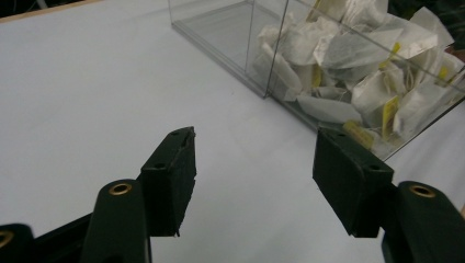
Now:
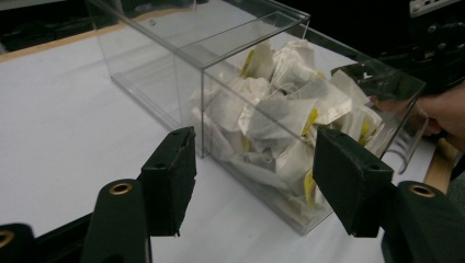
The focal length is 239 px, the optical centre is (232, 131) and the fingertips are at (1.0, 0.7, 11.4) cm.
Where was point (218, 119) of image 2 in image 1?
[289, 55]
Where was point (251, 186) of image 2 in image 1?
[314, 125]
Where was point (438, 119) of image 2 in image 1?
out of view
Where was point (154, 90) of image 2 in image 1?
[216, 37]
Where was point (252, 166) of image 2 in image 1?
[323, 99]
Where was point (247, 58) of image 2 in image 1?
[315, 2]
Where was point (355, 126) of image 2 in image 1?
[437, 65]
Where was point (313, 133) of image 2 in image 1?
[392, 66]
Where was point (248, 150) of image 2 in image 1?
[319, 85]
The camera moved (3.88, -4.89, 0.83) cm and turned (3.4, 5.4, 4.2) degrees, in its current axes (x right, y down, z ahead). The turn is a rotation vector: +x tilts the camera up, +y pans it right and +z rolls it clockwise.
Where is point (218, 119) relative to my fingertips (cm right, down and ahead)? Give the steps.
In image 1: (289, 55)
Lens distortion: small
Without the rotation = (289, 55) rotated by (-3.4, -5.4, -4.2) degrees = (260, 68)
Shift in y = 68 - 119 = -51 px
Pixels from centre = 68 - 131 = -63 px
Depth = (focal length * move down - pixels from centre * move ahead) / shift = (239 * (-4.89) - (-63) * 0.83) / (-51) = (-1168.71 - (-52.29)) / (-51) = -1116.42 / (-51) = 21.9 cm
Right of the camera = (x - centre x) * depth / focal length = (218 - 232) * 21.9 / 239 = -1.3 cm
Down from the camera = (y - centre y) * depth / focal length = (119 - 131) * 21.9 / 239 = -1.1 cm
Offset = (right, down, depth) - fingertips = (-1.3, -1.1, 21.9) - (1.0, 0.7, 11.4) = (-2.3, -1.8, 10.5) cm
Between the fingers? no
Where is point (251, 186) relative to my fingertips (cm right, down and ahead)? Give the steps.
In image 1: (314, 125)
Lens distortion: small
Without the rotation = (314, 125) rotated by (-3.4, -5.4, -4.2) degrees = (289, 134)
Shift in y = 134 - 186 = -52 px
Pixels from centre = 134 - 131 = 3 px
Depth = (focal length * move down - pixels from centre * move ahead) / shift = (239 * (-4.89) - 3 * 0.83) / (-52) = (-1168.71 - 2.49) / (-52) = -1171.2 / (-52) = 22.5 cm
Right of the camera = (x - centre x) * depth / focal length = (251 - 232) * 22.5 / 239 = 1.8 cm
Down from the camera = (y - centre y) * depth / focal length = (186 - 131) * 22.5 / 239 = 5.2 cm
Offset = (right, down, depth) - fingertips = (1.8, 5.2, 22.5) - (1.0, 0.7, 11.4) = (0.8, 4.5, 11.1) cm
Between the fingers? no
